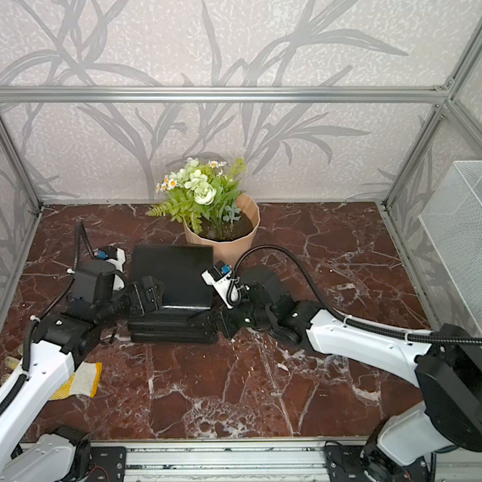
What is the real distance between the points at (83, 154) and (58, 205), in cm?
21.4
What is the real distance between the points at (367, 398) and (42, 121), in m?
1.086
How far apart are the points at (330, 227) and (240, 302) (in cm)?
56.6
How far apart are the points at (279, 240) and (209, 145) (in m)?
0.354
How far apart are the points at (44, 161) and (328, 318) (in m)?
0.946
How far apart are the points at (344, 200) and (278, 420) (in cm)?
75.9
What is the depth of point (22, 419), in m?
0.463
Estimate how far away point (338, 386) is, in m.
0.858
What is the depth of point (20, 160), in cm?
110.9
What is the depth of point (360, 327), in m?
0.555
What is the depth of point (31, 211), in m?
1.253
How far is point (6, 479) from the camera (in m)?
0.499
